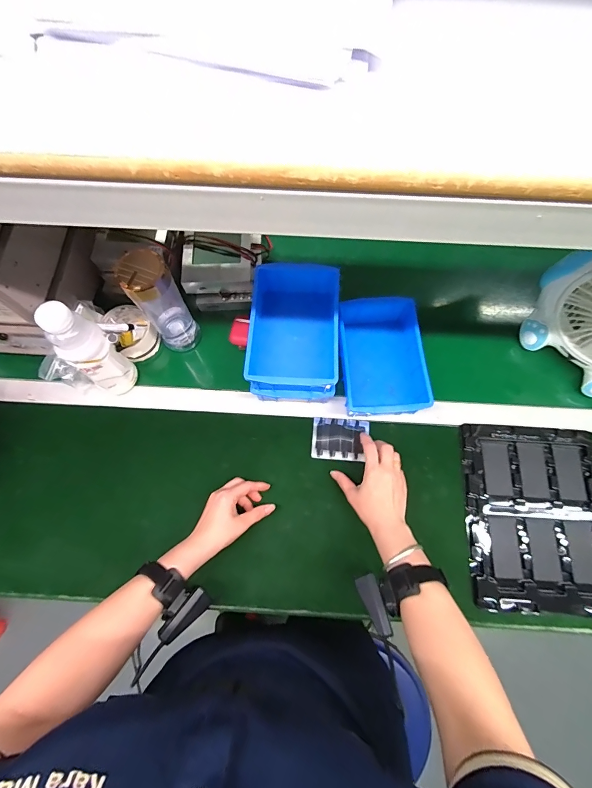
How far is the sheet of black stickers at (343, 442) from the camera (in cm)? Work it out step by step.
Opposite edges: (312, 433), (369, 433)
True size: about 9.7 cm
Size in the image = 369 - 312 = 57 px
Focal length: about 350 px
Depth = focal length * true size / size in the image = 350 * 9.7 / 57 = 59.6 cm
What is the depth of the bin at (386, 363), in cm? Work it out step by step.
Opposite edges: (386, 297), (386, 414)
True size: about 20.2 cm
Size in the image = 414 - 297 = 117 px
Depth = focal length * true size / size in the image = 350 * 20.2 / 117 = 60.4 cm
